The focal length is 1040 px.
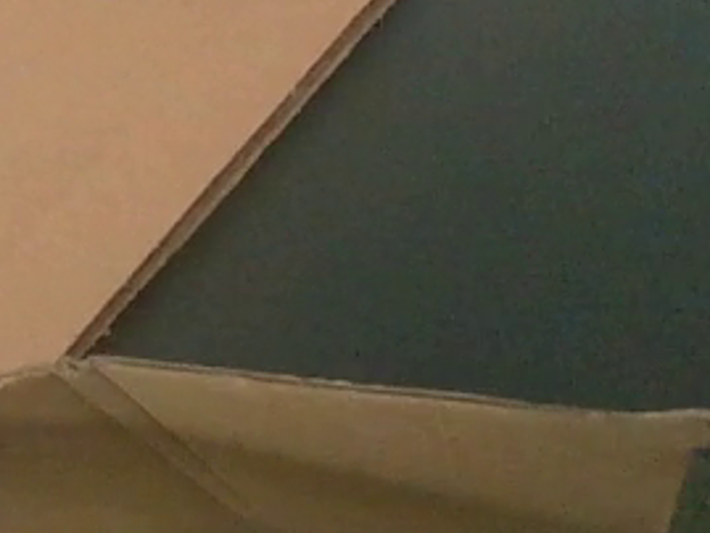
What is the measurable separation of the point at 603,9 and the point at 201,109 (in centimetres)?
17.5

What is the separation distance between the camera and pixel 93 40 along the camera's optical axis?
0.477m

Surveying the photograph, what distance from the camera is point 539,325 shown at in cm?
36.2

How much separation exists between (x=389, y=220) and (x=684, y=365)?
112 millimetres

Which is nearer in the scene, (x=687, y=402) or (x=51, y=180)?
(x=687, y=402)

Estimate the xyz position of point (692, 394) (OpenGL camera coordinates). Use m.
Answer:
(0.100, -0.038, -0.341)

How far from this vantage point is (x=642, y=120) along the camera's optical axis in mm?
411

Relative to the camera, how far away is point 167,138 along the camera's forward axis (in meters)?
0.428

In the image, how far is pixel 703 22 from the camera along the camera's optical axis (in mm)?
439

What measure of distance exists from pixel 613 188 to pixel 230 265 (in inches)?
5.58

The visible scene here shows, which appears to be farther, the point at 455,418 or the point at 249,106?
the point at 249,106

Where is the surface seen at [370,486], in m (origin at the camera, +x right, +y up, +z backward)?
(0.001, -0.025, -0.125)

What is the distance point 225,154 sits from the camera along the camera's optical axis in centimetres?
41.6

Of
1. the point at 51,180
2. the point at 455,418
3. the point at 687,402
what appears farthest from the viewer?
the point at 51,180

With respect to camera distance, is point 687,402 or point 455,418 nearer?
point 455,418

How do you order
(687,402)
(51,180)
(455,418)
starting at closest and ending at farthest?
(455,418) < (687,402) < (51,180)

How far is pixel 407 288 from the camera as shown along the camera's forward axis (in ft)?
1.240

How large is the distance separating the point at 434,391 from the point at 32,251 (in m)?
0.165

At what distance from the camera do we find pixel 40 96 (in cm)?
45.9

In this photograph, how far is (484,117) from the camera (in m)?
0.423

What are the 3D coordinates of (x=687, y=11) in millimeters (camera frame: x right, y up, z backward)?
(135, 105, -444)

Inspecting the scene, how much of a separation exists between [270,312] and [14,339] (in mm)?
96

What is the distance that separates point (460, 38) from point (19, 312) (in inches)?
8.63
